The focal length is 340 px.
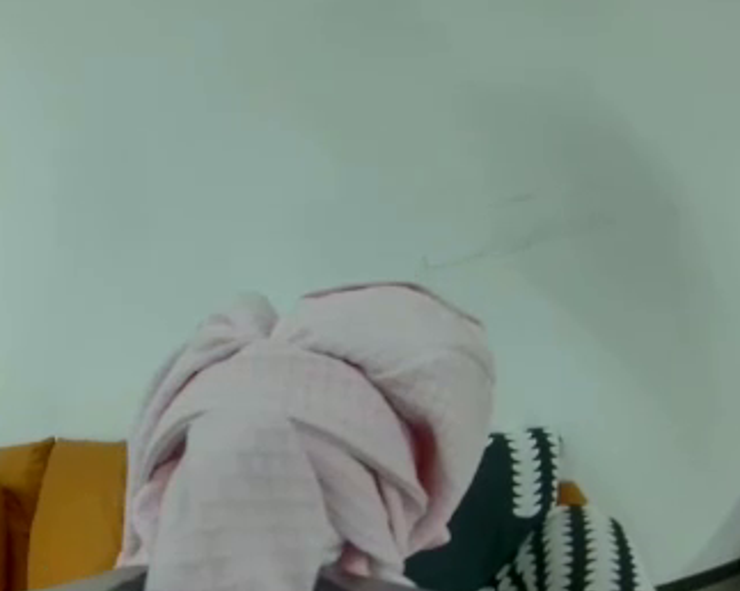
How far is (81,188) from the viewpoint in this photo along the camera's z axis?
0.532m

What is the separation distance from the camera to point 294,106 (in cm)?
52.8

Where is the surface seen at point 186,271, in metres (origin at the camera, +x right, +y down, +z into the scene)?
(-0.314, -0.056, 0.563)

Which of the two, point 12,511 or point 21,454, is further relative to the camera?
point 21,454

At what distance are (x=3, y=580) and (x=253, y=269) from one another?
98.9 centimetres

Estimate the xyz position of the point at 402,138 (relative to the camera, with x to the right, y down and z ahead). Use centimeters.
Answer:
(5.5, -23.1, 54.0)

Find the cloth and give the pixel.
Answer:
[278, 466]

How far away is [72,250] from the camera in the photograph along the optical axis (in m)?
0.550

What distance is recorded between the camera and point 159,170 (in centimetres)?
53.6

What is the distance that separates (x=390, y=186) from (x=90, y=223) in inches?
21.88

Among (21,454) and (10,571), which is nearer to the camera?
(10,571)

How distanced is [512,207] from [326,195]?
0.900 ft

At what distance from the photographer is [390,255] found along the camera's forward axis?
1.850 feet

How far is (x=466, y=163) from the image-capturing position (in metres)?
0.546

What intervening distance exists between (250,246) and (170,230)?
0.506ft

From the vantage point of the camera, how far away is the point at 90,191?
21.03 inches

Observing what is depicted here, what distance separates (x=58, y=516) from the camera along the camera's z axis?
43.4cm
